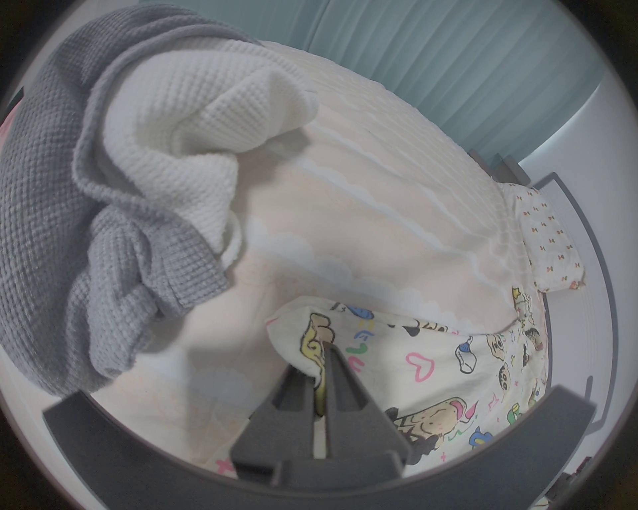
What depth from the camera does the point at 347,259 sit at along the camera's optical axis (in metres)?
0.101

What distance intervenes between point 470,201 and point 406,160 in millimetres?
198

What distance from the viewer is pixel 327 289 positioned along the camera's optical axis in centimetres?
9.1

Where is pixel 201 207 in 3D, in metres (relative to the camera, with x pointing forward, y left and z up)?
(0.053, 0.042, 0.017)

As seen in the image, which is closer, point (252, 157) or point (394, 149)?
point (252, 157)

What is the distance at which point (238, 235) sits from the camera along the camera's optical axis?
75mm

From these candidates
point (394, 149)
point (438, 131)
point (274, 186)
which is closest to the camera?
point (274, 186)

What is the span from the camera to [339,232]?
109mm

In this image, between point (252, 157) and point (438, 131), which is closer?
point (252, 157)

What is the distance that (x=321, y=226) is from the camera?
106 millimetres

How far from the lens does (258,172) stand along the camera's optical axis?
4.23 inches

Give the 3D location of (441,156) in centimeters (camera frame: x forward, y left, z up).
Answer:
(31.7, -28.9, 23.0)

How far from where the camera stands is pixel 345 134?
173mm

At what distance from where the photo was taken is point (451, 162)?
34.5 centimetres

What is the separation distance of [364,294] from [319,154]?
0.121 meters

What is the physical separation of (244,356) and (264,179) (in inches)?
4.09

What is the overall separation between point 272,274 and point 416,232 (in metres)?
0.128

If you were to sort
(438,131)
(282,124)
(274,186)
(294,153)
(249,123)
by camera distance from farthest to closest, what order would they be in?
(438,131), (294,153), (274,186), (282,124), (249,123)

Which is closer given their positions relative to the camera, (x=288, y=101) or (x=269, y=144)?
(x=288, y=101)

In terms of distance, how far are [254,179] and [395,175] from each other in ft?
0.499

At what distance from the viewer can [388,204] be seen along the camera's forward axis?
0.144 m

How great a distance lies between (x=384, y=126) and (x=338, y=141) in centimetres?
16.4

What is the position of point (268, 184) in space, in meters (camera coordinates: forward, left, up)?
(0.107, 0.032, 0.046)
